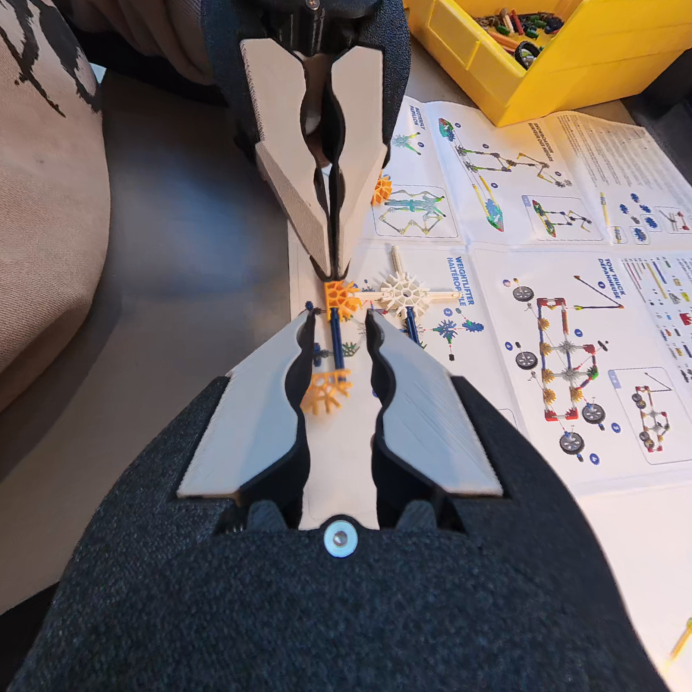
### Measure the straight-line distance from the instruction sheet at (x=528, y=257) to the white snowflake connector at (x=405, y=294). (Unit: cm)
12.2

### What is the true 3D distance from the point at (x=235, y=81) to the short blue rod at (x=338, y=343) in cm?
13.4

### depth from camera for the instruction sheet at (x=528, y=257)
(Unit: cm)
25.3

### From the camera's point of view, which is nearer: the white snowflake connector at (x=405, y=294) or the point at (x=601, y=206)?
white snowflake connector at (x=405, y=294)

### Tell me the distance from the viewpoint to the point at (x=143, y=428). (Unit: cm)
16.1

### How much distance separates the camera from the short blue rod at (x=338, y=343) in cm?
19.1

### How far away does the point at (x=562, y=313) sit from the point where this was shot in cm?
23.6

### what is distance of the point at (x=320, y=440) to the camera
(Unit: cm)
17.3

